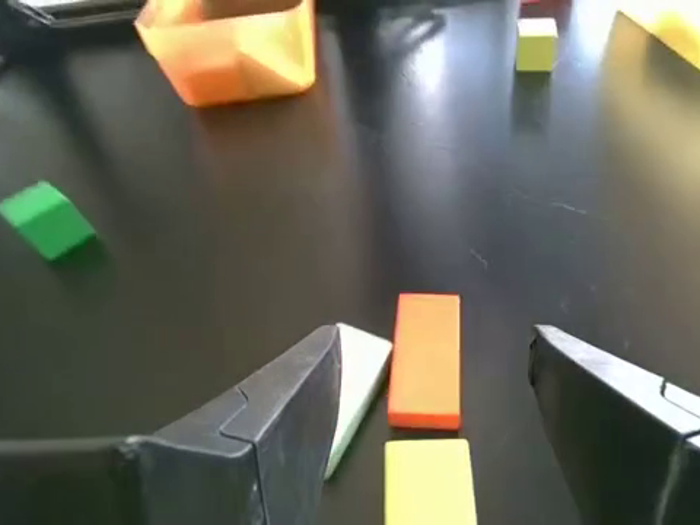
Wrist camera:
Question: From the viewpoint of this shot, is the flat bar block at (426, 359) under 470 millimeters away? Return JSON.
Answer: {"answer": true}

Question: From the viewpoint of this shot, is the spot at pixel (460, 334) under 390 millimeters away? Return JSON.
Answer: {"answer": true}

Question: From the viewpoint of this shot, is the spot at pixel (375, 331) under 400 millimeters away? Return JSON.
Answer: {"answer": true}

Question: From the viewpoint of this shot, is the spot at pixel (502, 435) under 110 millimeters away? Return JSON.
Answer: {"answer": false}

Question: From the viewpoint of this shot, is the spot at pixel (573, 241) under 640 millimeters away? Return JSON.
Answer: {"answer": true}

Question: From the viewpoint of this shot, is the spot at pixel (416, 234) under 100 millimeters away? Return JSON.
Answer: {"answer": false}

